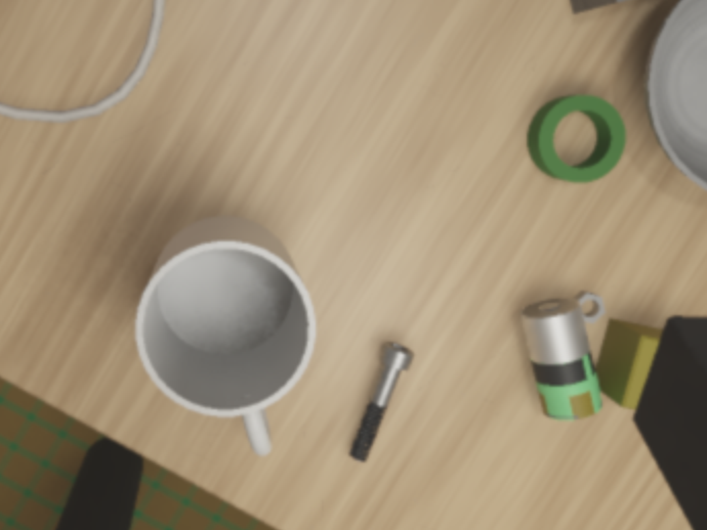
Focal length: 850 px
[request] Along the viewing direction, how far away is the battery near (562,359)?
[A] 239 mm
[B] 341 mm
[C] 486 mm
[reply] C
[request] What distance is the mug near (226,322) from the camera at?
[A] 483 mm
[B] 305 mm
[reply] A
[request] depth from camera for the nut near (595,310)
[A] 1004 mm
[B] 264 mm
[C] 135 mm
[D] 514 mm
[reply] D
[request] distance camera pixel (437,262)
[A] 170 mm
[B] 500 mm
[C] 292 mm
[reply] B
